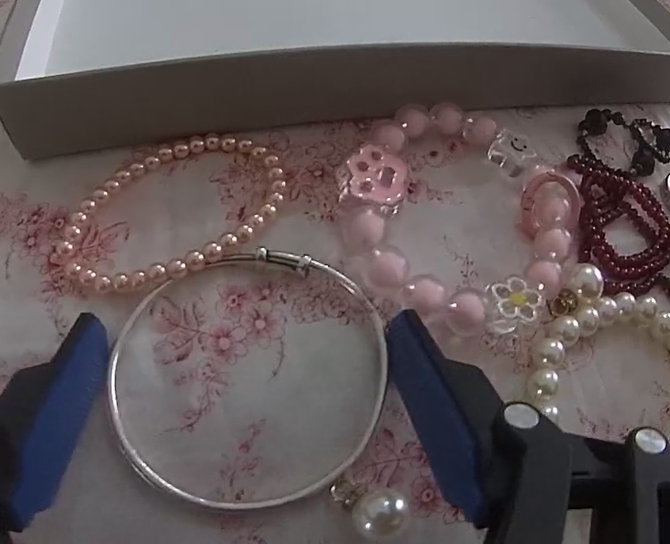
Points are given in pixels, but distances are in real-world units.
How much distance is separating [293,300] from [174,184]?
0.173 feet

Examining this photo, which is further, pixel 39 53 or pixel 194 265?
pixel 39 53

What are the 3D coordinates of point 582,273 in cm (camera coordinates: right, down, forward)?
(7.7, 0.3, 13.8)

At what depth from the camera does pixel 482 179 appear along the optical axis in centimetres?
16.2

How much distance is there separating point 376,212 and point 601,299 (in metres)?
0.078

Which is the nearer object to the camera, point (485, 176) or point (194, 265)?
point (194, 265)

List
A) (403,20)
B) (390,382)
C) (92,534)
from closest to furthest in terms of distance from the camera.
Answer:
(92,534), (390,382), (403,20)

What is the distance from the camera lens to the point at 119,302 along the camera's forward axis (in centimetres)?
12.3

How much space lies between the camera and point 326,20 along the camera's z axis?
19.3cm

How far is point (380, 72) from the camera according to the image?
14.4 centimetres

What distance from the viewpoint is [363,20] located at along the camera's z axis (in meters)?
0.197

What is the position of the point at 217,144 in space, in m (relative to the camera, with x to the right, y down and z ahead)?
(-0.038, -0.041, 0.150)

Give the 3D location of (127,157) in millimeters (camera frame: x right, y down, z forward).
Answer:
(-68, -37, 145)

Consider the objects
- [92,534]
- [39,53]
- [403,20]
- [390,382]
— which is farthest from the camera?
[403,20]

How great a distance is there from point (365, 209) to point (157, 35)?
119 millimetres

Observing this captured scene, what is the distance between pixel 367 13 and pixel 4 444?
0.698ft

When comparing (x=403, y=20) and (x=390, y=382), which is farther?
(x=403, y=20)

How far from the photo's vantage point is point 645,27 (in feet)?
0.727

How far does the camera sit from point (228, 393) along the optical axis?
11.7 cm

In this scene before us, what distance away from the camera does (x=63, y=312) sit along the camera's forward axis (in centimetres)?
11.8

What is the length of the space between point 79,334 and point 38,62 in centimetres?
12.2

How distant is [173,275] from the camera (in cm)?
12.7

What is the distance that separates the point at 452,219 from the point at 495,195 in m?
0.021
